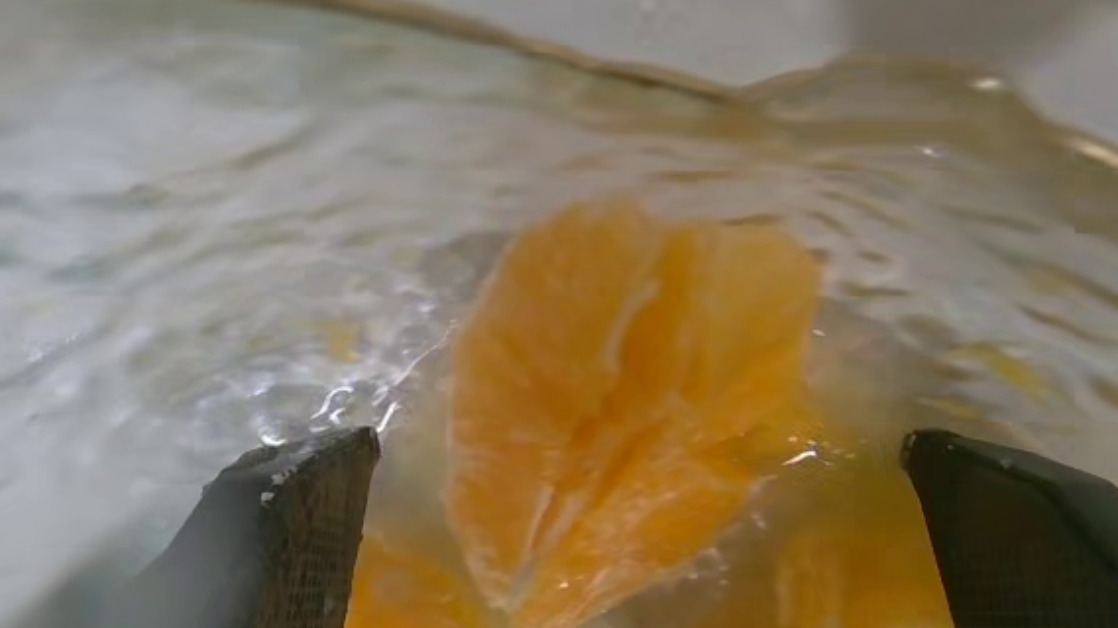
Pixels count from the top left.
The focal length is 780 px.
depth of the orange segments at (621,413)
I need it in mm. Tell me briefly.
The z-distance from the camera to the orange segments at (621,413) is 86 mm.
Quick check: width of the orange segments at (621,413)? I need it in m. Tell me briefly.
Measured across, the orange segments at (621,413) comes to 0.039 m.
